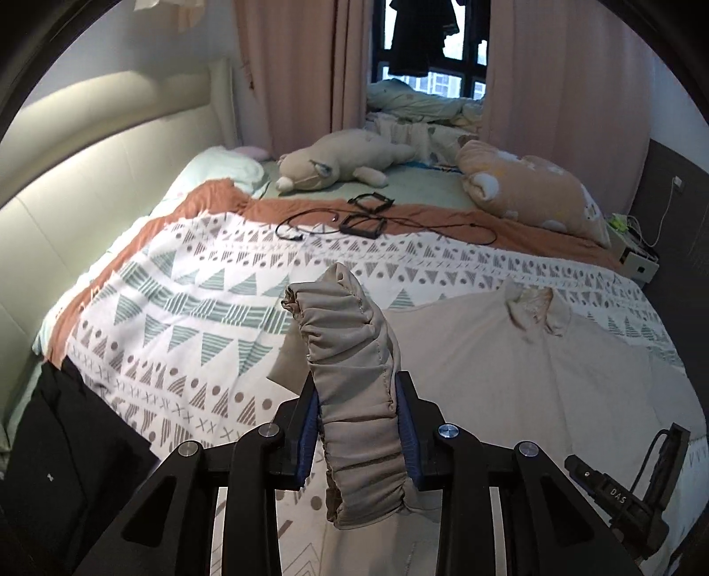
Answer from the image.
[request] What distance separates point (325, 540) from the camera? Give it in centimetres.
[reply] About 21.5 centimetres.
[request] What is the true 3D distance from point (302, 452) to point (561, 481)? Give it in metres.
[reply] About 0.076 metres.
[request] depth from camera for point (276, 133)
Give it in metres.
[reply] About 1.201 metres.
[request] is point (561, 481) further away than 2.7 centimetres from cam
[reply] Yes.
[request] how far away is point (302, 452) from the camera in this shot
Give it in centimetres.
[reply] About 7.2 centimetres.
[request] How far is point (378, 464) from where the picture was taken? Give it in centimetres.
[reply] About 10.0 centimetres.
